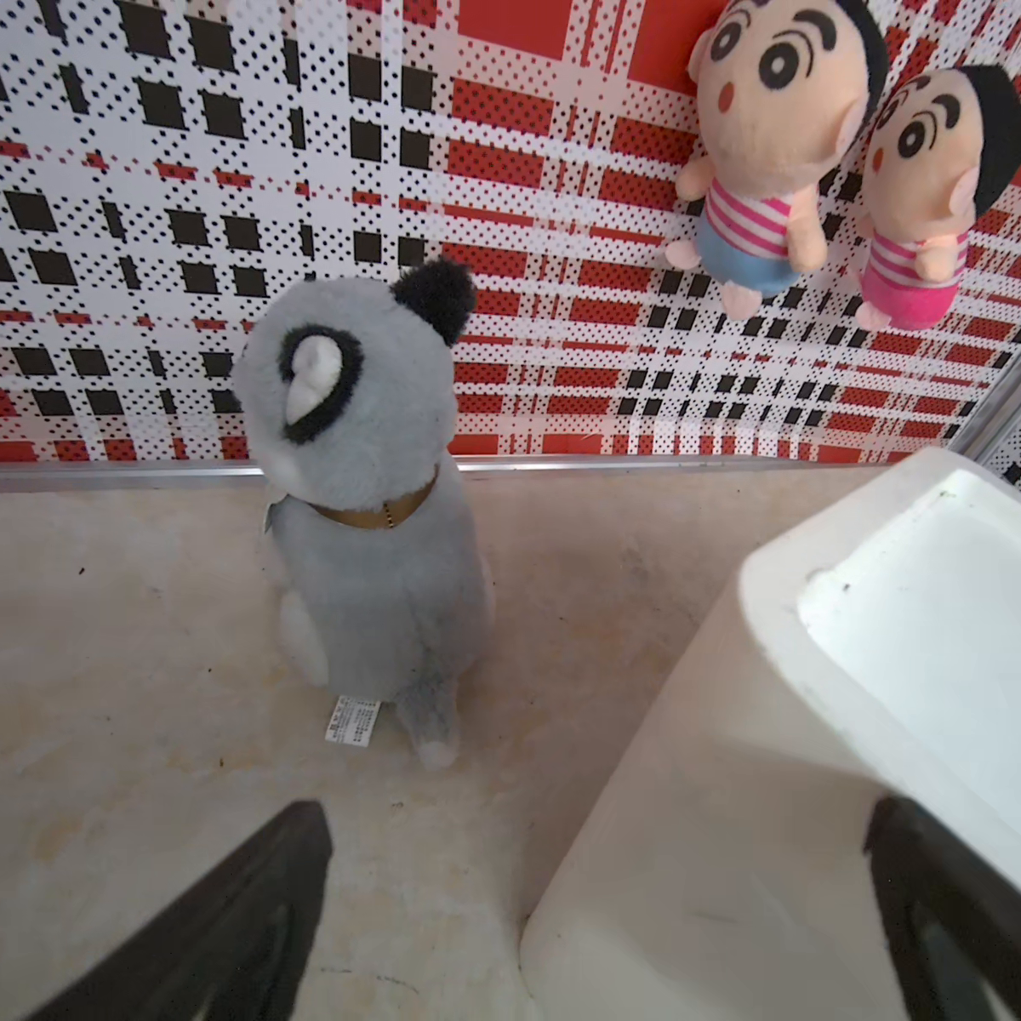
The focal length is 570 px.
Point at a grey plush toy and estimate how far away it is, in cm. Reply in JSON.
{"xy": [343, 377], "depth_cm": 24.6}
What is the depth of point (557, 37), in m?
0.373
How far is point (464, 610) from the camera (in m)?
0.354
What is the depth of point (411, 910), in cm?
29.9
